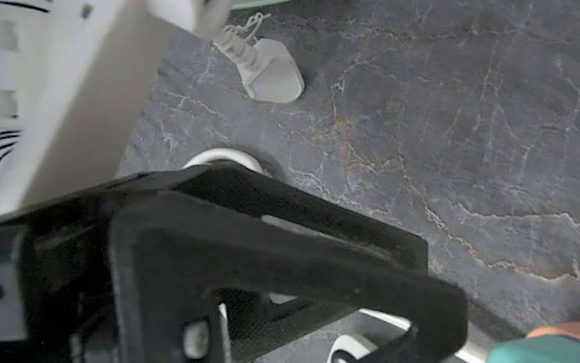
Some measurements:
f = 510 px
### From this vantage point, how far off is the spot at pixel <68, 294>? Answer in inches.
It's roughly 4.8 in from the lens.

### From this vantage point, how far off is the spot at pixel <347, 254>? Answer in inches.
It's roughly 4.6 in from the lens.

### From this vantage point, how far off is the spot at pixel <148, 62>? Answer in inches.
It's roughly 5.9 in from the lens.

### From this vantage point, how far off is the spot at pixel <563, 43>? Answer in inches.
It's roughly 7.5 in from the lens.

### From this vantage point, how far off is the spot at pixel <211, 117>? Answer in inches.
It's roughly 15.1 in from the lens.

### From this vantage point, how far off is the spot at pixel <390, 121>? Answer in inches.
It's roughly 10.1 in from the lens.

